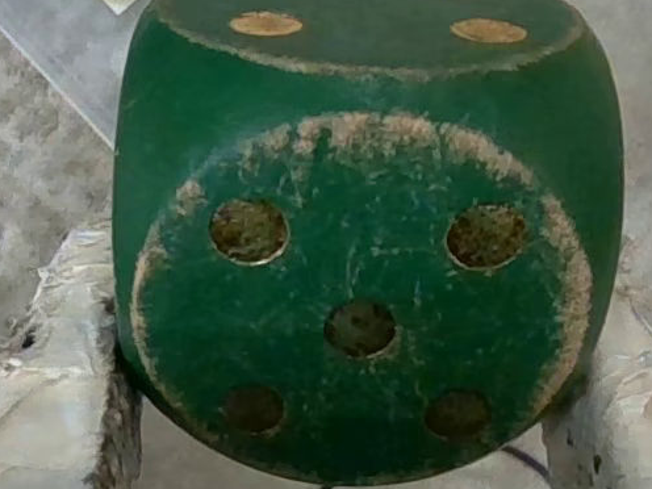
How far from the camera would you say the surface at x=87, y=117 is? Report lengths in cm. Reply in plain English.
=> 64.1 centimeters.
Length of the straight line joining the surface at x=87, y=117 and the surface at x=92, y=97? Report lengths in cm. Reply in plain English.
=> Around 2.0 centimeters, point to point.
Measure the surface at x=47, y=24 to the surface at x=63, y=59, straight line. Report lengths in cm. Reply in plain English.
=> approx 3.4 centimeters
